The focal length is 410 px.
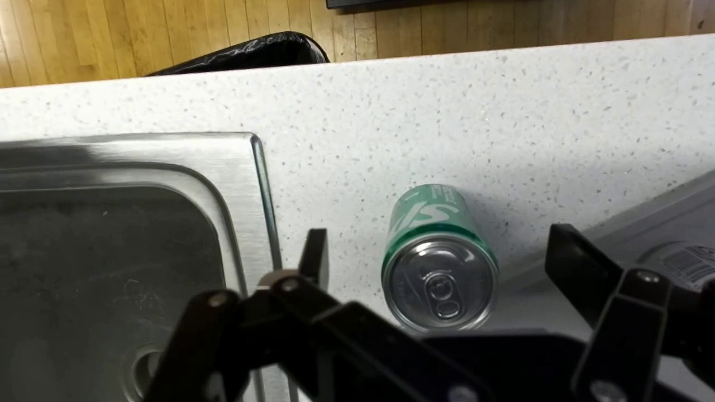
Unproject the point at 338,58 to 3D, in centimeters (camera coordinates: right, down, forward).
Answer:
(-6.2, -37.4, 110.3)

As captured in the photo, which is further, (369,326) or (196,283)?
(196,283)

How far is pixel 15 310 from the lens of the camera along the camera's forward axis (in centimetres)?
51.7

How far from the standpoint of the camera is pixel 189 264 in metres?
0.469

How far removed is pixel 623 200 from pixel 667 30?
999mm

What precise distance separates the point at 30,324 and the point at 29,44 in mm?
1046

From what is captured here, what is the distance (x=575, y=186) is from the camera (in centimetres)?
27.2

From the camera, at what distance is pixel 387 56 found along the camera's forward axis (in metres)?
1.086

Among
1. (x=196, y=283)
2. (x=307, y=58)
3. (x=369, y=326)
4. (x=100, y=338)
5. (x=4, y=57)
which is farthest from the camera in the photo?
(x=4, y=57)

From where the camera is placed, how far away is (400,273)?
0.632 feet

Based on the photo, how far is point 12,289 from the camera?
0.510 m

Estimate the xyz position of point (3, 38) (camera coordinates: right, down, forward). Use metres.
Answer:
(-1.041, -0.460, 1.185)

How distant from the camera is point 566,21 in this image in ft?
3.308

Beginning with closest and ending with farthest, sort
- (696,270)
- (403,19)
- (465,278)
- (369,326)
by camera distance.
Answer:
(369,326) < (465,278) < (696,270) < (403,19)

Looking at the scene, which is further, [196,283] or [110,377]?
[110,377]

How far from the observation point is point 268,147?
0.292 m

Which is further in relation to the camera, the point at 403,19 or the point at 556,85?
the point at 403,19

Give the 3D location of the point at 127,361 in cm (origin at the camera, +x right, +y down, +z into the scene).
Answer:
(-30.0, 21.2, 52.4)

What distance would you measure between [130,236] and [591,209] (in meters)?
0.466

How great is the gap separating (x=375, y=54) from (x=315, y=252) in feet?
3.381

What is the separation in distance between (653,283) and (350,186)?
0.203m

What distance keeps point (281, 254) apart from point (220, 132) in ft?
0.331

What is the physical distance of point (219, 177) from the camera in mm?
299
